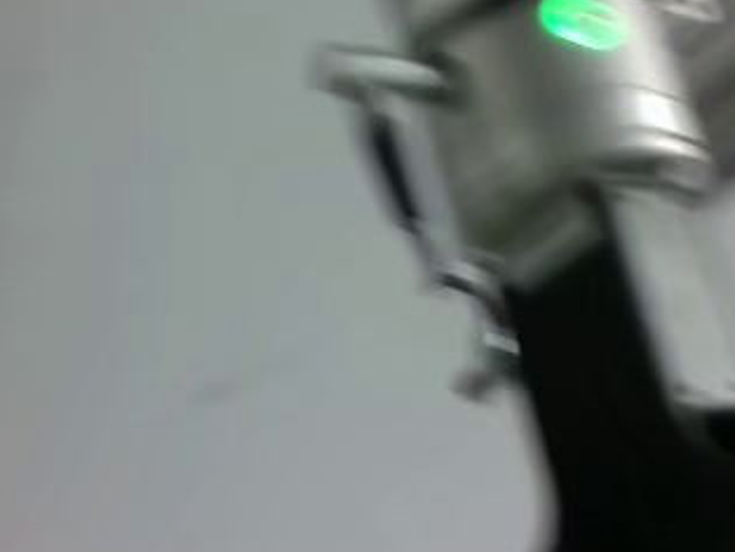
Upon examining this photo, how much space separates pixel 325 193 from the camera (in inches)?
25.66

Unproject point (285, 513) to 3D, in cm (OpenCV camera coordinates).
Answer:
(-4.1, 11.8, 70.6)

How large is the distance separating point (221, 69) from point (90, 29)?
6.0 cm

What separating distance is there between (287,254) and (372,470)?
131mm

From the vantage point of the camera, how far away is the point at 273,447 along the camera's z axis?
0.690 m

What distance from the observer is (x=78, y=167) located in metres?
0.606

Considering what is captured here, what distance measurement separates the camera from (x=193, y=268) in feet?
2.104

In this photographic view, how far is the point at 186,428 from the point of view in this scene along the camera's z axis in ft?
2.194

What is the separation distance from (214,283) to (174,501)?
4.45 inches

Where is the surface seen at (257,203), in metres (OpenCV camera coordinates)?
(-0.050, -0.033, 0.641)

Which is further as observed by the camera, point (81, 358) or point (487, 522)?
point (487, 522)

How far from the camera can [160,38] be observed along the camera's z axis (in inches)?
23.57

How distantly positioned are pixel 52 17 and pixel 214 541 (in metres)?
0.270

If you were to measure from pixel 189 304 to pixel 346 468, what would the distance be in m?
0.127

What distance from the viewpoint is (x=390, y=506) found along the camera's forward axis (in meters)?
0.730

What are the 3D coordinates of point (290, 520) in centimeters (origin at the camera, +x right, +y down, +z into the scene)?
(-3.9, 12.2, 70.9)

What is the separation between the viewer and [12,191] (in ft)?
1.965

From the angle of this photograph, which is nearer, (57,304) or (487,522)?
(57,304)

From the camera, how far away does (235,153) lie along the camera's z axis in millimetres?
629

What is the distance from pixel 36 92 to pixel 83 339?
115 mm
